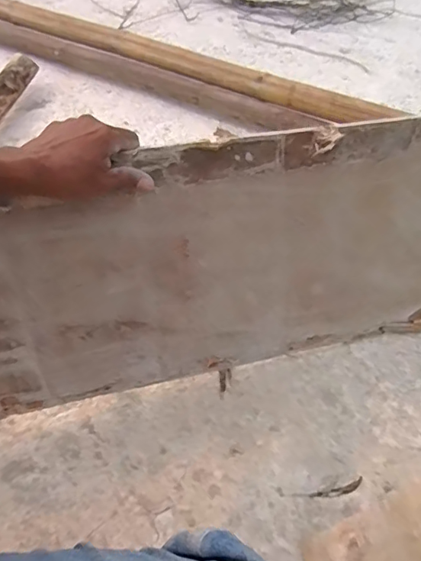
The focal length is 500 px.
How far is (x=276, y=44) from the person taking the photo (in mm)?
1418

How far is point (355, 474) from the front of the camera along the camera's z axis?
2.231ft

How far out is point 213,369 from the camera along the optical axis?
0.746m

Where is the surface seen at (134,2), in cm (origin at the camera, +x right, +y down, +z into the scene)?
(-24.4, -89.3, 155.6)

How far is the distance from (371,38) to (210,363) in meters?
1.184

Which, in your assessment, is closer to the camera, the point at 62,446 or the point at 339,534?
the point at 339,534

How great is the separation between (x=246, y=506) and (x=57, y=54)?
3.802 feet

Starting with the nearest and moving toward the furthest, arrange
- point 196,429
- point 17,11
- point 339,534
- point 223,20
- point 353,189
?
point 339,534, point 353,189, point 196,429, point 17,11, point 223,20

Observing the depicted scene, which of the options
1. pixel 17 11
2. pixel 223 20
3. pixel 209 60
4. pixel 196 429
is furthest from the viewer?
pixel 223 20

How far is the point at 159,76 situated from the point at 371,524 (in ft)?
3.378

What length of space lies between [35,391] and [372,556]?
44.1 centimetres

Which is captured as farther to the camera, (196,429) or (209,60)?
(209,60)

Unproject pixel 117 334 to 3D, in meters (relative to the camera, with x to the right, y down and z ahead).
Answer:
(-0.122, 0.071, 0.666)

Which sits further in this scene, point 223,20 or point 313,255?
point 223,20

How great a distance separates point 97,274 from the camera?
60.9cm

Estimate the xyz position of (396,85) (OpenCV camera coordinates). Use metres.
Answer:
(0.491, -0.516, 1.299)

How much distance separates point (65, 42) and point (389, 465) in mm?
1210

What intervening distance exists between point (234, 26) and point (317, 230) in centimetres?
109.5

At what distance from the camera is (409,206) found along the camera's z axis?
689 millimetres

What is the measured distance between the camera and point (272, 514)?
2.134 feet

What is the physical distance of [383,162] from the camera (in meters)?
0.646

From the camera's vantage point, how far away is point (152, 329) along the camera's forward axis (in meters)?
0.676

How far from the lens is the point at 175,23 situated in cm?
149.4
